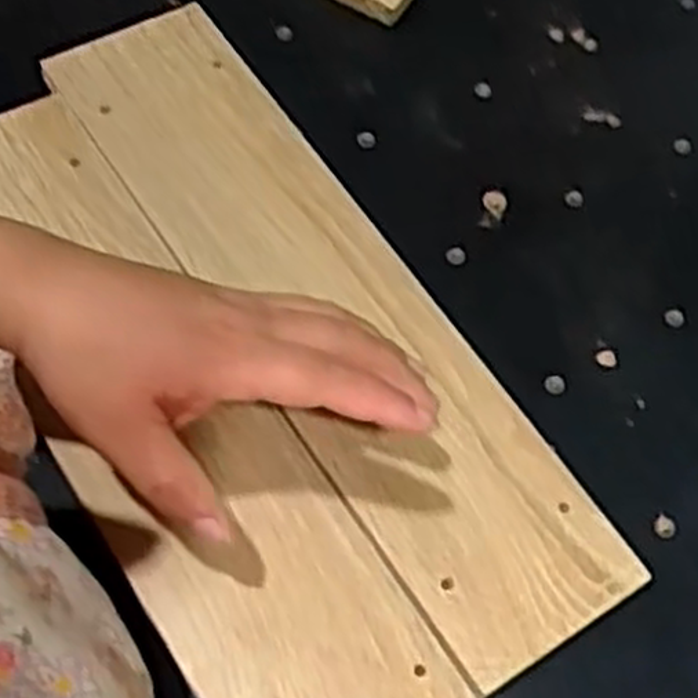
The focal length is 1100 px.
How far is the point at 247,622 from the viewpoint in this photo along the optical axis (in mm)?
435

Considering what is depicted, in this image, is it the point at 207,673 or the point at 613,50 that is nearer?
the point at 207,673

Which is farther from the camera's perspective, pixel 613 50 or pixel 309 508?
pixel 613 50

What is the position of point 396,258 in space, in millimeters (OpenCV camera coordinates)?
(23, -44, 534)

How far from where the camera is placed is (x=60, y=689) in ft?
1.00

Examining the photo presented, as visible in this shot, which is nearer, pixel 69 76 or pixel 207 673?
pixel 207 673

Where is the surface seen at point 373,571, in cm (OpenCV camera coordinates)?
(1.0, 9.2, 44.7)

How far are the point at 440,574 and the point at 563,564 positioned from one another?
2.10 inches

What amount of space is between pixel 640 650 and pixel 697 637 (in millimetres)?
26

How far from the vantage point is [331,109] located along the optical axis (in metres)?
0.59

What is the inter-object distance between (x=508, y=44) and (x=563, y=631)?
340 millimetres

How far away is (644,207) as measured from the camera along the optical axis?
0.58 m

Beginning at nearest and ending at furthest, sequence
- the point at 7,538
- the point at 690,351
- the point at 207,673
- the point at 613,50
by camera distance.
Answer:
1. the point at 7,538
2. the point at 207,673
3. the point at 690,351
4. the point at 613,50

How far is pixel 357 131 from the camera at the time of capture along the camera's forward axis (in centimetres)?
58.7

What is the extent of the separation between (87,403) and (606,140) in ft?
1.15

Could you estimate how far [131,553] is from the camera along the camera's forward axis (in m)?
0.45

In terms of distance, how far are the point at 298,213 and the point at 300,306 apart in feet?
0.44

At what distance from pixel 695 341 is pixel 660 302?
0.087ft

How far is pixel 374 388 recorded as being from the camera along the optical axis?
38.5 centimetres

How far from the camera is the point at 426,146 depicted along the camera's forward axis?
596 millimetres

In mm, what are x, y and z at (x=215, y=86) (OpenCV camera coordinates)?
(-69, -137, 583)

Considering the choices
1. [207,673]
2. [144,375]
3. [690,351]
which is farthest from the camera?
[690,351]

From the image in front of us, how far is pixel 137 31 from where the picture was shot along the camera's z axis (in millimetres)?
592
